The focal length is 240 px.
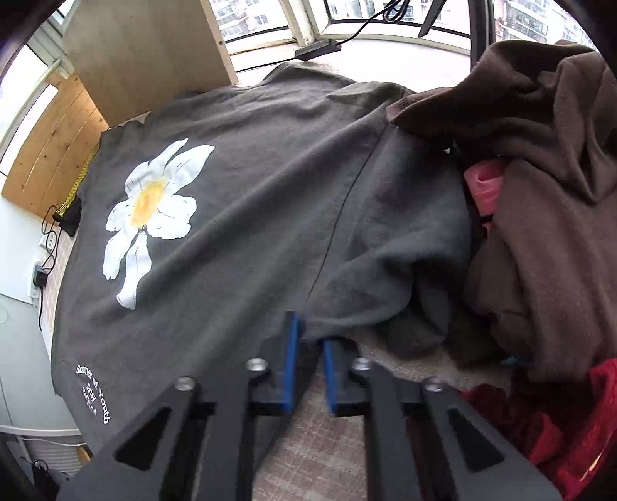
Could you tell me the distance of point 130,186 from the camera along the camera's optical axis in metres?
0.238

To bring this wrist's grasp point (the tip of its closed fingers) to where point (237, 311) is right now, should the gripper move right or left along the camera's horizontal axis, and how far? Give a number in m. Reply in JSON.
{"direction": "left", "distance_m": 0.044}

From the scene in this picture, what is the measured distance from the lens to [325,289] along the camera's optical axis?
0.352ft

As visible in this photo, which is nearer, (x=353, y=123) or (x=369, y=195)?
(x=369, y=195)

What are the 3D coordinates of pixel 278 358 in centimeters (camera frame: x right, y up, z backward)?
(-1.1, -3.6, -7.9)

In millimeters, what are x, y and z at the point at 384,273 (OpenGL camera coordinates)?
(32, -7, -97)

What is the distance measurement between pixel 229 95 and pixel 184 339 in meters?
0.268

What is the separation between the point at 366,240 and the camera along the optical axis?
4.27 inches

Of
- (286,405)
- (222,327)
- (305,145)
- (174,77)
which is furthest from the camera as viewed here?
(174,77)

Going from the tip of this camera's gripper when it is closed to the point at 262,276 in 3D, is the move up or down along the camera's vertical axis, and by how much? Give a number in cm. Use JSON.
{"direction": "up", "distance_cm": 2.5}

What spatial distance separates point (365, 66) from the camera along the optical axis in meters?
0.193

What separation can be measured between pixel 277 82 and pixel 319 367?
27.3cm

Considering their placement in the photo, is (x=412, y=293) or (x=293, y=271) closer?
(x=412, y=293)

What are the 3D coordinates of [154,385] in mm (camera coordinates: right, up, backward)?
(-122, -102, -138)

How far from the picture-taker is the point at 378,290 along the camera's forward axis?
97mm

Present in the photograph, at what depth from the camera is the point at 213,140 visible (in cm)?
20.4

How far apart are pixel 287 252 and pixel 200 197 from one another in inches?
3.84

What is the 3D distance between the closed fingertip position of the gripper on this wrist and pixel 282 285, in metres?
0.027

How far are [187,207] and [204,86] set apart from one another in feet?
0.824

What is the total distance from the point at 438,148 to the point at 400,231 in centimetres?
6.2

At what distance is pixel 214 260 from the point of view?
15.7cm

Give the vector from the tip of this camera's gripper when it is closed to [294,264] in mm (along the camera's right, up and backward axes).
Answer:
(-10, 32, -11)

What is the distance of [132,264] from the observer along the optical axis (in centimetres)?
18.5

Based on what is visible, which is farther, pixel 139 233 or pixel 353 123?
pixel 139 233

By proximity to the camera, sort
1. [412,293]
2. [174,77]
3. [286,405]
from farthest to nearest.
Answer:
[174,77], [412,293], [286,405]

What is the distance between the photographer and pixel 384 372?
0.227 feet

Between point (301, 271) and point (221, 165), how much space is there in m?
0.123
